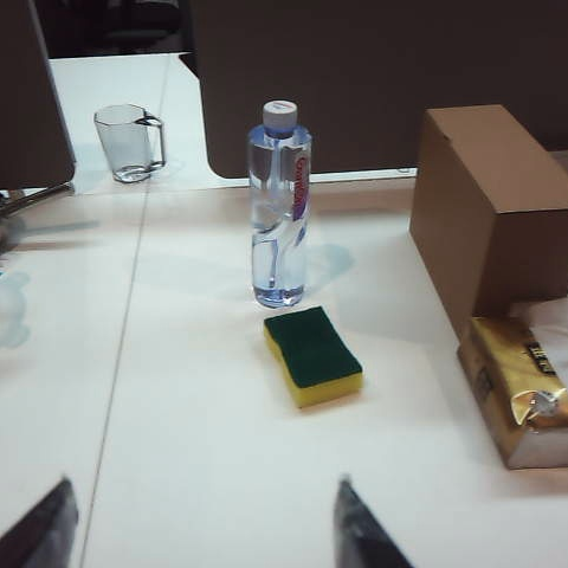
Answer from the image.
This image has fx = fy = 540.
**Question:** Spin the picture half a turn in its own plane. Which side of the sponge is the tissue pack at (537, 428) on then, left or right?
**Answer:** left

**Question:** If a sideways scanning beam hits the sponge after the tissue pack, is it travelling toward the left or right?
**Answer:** left

